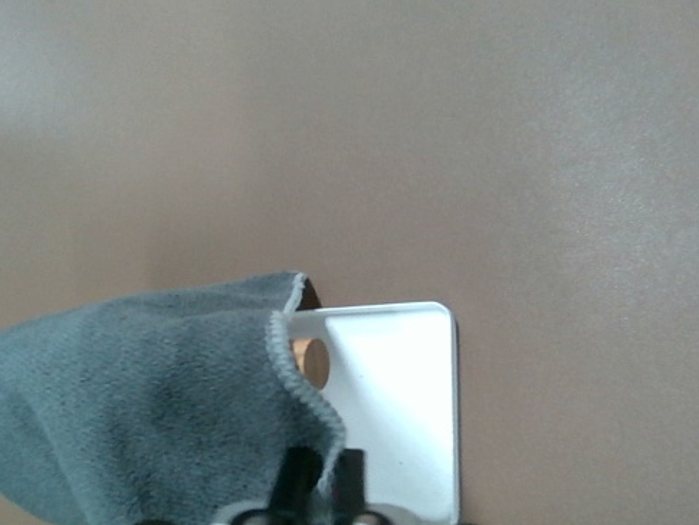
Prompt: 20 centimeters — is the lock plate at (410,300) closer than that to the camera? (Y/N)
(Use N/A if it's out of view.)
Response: N/A

Prompt: How far away from the viewer does the flat white tray sit? No need to be exact. (Use N/A if it's out of view.)
Response: 26 centimeters

Prompt: Checking: how far is the spot at pixel (68,140) from my camera right now? No need to be exact.
Response: 44 centimeters

Prompt: Find the dark grey fuzzy cloth. Give the pixel, then the depth in cm. (Use N/A if it's out of view.)
Response: (137,409), 15 centimeters

Prompt: how much further is the spot at pixel (197,276) than the spot at pixel (542,45) from the cam
No need to be exact.
Response: 8 centimeters

